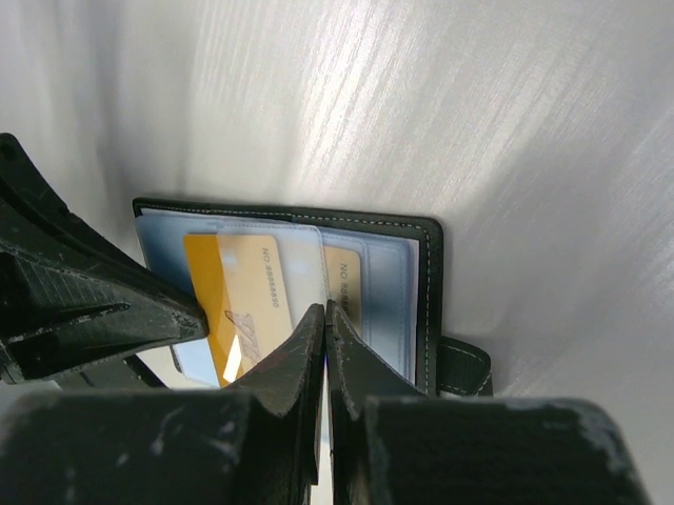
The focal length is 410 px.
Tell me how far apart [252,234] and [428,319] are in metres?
0.075

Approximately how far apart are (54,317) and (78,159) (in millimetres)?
101

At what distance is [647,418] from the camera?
0.111 metres

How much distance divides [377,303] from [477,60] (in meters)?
0.079

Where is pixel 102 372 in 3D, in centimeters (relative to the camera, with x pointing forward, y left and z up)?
(30.9, 17.7, -8.9)

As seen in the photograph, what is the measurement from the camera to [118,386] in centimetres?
30.3

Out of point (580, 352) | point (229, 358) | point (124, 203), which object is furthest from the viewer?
point (124, 203)

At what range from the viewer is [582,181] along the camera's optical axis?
102 mm

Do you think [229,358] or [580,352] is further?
[229,358]

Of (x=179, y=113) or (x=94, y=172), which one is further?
(x=94, y=172)

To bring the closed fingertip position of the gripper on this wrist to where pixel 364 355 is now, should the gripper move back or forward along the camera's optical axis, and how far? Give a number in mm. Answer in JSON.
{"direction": "back", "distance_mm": 53}

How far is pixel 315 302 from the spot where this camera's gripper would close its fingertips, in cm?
0.8

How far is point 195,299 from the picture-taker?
19.6 cm

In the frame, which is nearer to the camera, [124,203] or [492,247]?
[492,247]

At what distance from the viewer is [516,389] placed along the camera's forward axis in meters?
0.130

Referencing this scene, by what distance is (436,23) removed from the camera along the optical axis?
10.9cm

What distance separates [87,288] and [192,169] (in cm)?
6.8

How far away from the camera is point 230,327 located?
0.187 m

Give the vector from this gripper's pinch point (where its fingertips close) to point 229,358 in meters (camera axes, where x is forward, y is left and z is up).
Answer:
(0.046, 0.047, -0.028)

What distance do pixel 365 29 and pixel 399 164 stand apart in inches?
1.58

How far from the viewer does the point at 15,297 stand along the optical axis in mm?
174

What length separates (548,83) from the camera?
10.0cm

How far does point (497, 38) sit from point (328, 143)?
59mm

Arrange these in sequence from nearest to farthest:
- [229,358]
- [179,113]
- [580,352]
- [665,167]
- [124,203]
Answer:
[665,167], [580,352], [179,113], [229,358], [124,203]

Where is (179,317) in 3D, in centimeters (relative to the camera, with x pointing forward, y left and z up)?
(18.6, 7.1, -2.8)

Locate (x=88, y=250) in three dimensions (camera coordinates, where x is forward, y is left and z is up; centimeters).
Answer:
(17.8, 10.8, 0.2)

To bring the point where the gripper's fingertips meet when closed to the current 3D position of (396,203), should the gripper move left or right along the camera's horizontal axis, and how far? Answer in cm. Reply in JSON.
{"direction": "right", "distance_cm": 2.3}
